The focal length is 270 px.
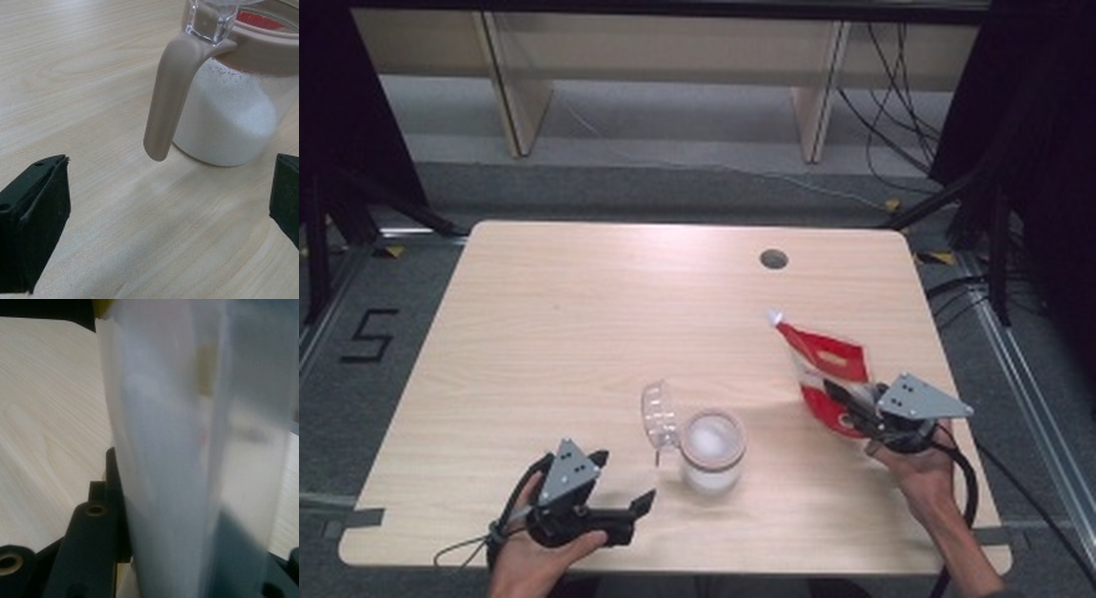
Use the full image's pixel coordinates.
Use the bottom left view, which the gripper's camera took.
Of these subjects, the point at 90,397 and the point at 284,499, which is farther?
the point at 90,397

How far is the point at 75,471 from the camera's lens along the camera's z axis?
0.23m

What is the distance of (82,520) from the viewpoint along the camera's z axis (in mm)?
69

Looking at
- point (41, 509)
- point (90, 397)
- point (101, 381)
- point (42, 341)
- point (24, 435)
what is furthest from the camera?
point (42, 341)

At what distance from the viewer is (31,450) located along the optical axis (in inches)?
9.13

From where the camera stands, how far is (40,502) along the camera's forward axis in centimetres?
18.8

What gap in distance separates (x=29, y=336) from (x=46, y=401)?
0.26 metres

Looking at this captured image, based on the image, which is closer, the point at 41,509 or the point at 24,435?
the point at 41,509

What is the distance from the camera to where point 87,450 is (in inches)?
10.11

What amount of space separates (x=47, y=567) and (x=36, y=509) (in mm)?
137

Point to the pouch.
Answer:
(196, 423)

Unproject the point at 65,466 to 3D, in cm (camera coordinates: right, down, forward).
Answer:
(-7.3, 1.6, 22.8)

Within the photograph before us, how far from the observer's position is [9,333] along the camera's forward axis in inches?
18.77

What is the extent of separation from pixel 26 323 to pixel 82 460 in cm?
47.3

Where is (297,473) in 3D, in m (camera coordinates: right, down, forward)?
(0.172, 0.029, 0.347)

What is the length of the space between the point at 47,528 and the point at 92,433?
130mm

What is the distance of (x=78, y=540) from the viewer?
0.06 metres

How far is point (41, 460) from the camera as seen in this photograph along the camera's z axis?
0.23m
